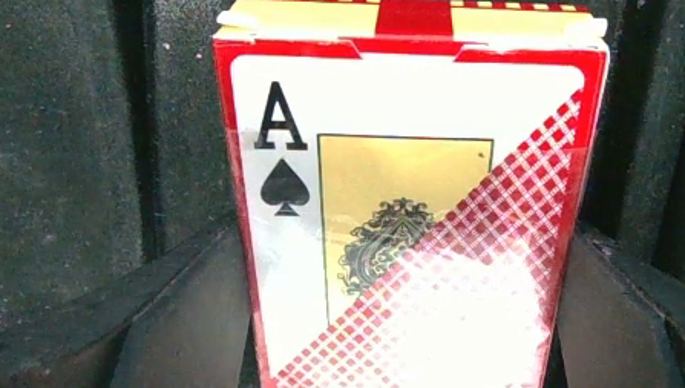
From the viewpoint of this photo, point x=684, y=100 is 12 centimeters away.
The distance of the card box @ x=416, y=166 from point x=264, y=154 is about 3 centimeters.
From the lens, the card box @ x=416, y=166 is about 12 centimeters away.
